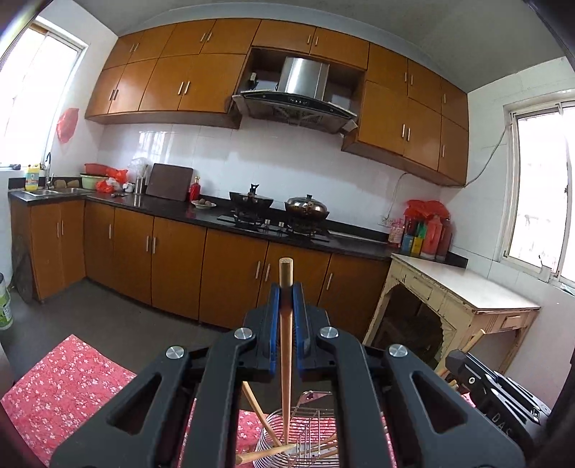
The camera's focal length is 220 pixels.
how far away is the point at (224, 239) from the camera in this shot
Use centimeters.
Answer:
The camera is 123.5 cm from the point at (224, 239).
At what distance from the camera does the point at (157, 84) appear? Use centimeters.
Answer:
I'd estimate 121.2 cm.
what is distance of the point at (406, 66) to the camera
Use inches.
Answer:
Maybe 48.3 in.
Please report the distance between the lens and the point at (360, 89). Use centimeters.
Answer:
134.6 cm or so.
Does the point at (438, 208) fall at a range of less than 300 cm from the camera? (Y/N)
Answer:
Y
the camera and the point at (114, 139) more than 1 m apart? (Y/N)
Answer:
Y
